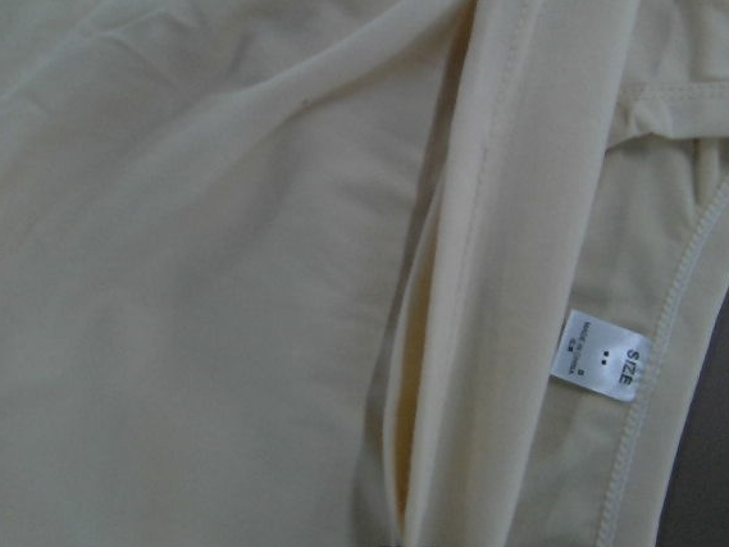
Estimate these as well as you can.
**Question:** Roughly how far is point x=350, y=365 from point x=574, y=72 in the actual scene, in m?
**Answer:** 0.109

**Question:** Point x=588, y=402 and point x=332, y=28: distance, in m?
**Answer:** 0.134

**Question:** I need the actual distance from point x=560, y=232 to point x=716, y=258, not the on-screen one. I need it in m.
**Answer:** 0.053

